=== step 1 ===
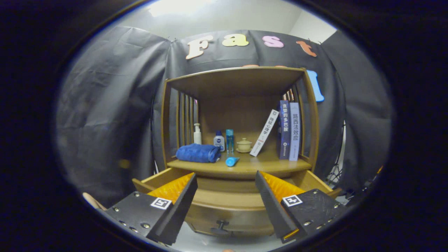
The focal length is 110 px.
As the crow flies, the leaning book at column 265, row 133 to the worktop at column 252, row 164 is 17 cm.
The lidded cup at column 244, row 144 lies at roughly 57 cm from the camera.
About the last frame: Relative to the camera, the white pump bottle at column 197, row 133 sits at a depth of 63 cm.
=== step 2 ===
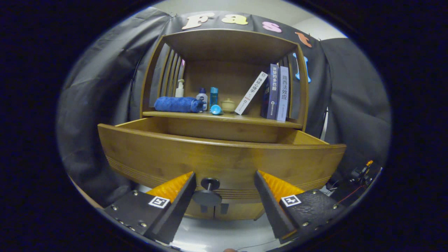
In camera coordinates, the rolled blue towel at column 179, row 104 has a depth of 36 cm.
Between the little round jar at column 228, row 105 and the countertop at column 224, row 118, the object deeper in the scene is the little round jar.
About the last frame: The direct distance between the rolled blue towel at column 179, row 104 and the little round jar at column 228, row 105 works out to 25 cm.
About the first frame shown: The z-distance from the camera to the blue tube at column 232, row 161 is 39 cm.
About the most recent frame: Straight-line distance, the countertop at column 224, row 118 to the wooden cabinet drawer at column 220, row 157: 19 cm.
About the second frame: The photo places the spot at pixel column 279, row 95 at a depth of 38 cm.
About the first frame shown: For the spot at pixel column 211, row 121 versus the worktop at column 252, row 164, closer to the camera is the worktop at column 252, row 164.
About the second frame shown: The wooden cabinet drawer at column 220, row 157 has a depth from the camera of 14 cm.
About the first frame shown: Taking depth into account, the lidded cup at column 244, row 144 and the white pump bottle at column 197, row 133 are 27 cm apart.
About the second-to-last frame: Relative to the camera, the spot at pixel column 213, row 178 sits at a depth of 48 cm.
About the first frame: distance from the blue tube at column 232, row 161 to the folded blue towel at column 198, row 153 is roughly 14 cm
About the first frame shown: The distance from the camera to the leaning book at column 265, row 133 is 48 cm.
